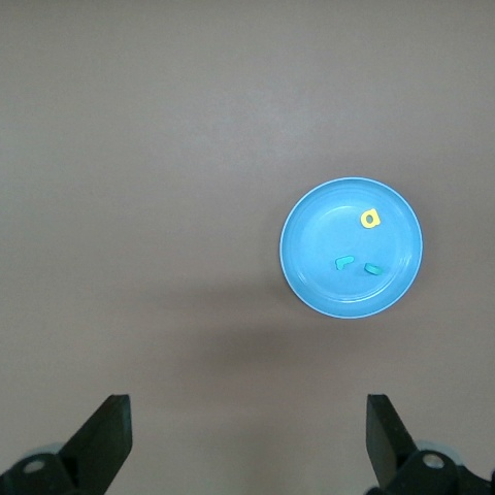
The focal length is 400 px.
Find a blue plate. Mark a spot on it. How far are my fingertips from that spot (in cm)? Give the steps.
Where the fingertips would meet: pixel (250, 403), depth: about 16.4 cm
Blue plate: pixel (328, 244), depth: about 56.7 cm
Forward = object depth - fingertip depth = 56.7 - 16.4 = 40.3 cm
Right of the fingertips: about 8.5 cm
Down from the fingertips: about -7.2 cm
Total distance = sqrt(forward^2 + right^2 + down^2) = sqrt(40.3^2 + 8.5^2 + (-7.2)^2) = 41.8 cm
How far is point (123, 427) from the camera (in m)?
0.144
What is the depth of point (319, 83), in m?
0.543
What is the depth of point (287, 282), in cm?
58.4
